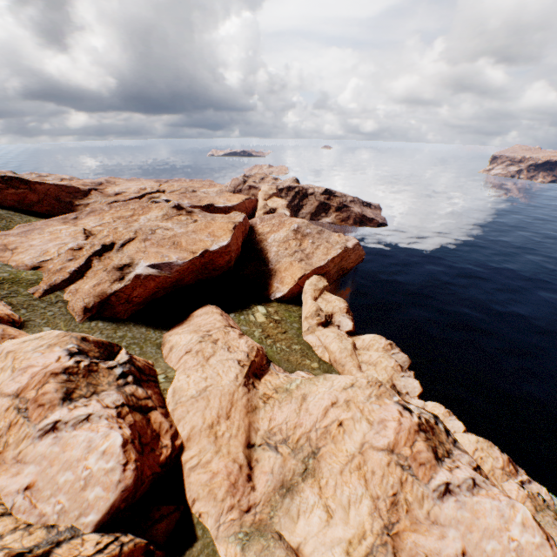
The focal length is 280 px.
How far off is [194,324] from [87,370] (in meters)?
14.3

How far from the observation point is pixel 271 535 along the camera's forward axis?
15891 millimetres

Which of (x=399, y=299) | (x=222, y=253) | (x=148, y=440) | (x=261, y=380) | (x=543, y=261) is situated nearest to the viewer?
(x=148, y=440)

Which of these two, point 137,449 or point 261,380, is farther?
point 261,380

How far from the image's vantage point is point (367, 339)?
39.5 meters

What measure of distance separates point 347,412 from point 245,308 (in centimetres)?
2458

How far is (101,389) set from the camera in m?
19.8

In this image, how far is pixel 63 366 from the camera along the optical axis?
1956 centimetres

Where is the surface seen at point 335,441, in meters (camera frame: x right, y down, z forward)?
(4.23, 12.10, 20.66)

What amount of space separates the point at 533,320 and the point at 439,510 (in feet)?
145

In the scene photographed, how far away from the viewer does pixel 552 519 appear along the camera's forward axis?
20438 mm

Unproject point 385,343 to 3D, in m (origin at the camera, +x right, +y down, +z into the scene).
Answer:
(14.92, 9.00, 38.66)

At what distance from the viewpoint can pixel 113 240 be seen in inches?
1704

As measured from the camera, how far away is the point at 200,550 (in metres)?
16.1

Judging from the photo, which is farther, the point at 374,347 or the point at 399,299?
the point at 399,299

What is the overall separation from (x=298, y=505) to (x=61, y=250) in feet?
147

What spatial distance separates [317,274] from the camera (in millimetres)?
49625

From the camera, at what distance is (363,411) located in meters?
21.3

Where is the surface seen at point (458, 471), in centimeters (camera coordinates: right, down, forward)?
(1224, 1313, 1897)

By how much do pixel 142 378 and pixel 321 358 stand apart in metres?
21.2

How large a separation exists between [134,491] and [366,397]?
1685 centimetres

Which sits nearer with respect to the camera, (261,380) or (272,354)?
(261,380)

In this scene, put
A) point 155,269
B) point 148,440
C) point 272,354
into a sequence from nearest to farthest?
point 148,440 → point 272,354 → point 155,269
